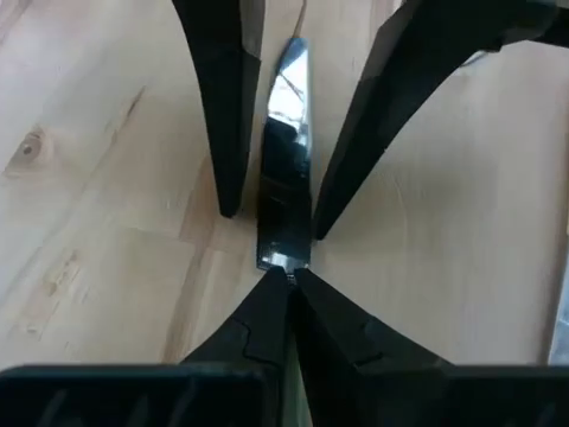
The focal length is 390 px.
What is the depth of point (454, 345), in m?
0.113
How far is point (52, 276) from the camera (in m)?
0.111
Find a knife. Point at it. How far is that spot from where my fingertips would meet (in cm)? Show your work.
Where the fingertips would meet: at (290, 284), depth ≈ 11.0 cm
Knife: at (283, 142), depth ≈ 13.6 cm
Forward = object depth - fingertip depth = 13.6 - 11.0 = 2.6 cm
Right of the fingertips ≈ 0.0 cm
Down from the fingertips ≈ -4.5 cm
Total distance = sqrt(forward^2 + right^2 + down^2) = sqrt(2.6^2 + 0.0^2 + (-4.5)^2) = 5.2 cm
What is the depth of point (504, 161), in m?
0.140
